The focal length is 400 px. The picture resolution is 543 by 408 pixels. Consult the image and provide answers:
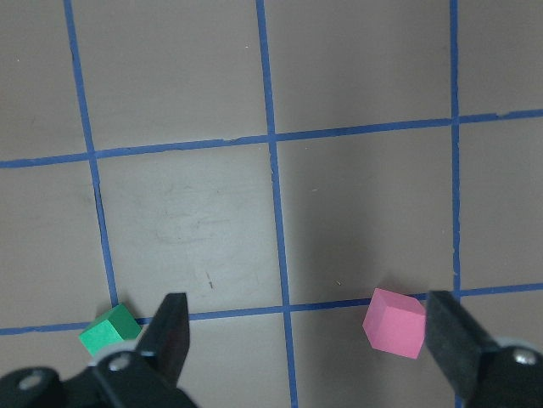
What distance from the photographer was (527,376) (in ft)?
0.300

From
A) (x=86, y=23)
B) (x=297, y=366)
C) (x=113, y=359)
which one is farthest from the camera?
(x=297, y=366)

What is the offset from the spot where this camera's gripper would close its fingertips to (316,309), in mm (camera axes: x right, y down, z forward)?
(42, 112, 400)

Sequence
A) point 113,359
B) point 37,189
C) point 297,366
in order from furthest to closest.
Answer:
point 297,366 > point 37,189 > point 113,359

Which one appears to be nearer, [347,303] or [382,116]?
[382,116]

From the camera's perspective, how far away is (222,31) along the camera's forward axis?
49.3 cm

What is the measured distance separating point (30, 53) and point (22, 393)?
532 mm

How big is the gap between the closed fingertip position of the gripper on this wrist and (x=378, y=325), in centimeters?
37.8

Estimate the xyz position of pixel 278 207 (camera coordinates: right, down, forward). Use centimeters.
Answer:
(0.0, 0.7, 53.3)

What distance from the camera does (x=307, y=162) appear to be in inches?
20.56

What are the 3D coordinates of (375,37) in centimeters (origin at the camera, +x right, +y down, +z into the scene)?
(12.1, -20.5, 49.4)

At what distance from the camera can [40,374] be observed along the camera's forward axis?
3.73 inches

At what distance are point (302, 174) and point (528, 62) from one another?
319 mm

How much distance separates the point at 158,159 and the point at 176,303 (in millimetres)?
416

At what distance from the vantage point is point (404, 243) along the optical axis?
54.3cm

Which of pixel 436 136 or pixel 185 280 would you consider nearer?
pixel 436 136

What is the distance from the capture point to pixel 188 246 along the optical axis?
0.542 m

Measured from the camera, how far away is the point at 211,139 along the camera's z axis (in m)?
0.517

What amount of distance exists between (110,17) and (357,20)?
0.305 m

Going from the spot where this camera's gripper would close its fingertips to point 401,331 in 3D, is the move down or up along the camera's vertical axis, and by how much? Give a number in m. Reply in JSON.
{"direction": "down", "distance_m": 0.121}

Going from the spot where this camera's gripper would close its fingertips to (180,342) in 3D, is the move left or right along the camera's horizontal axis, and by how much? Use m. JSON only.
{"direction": "left", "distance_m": 0.044}

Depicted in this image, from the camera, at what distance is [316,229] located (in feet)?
1.766

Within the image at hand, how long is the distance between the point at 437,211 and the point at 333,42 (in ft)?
0.853

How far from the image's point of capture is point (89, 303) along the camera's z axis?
556 millimetres

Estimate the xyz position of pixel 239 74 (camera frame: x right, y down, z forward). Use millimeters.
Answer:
(-49, -162, 502)

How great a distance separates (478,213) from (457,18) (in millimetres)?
252
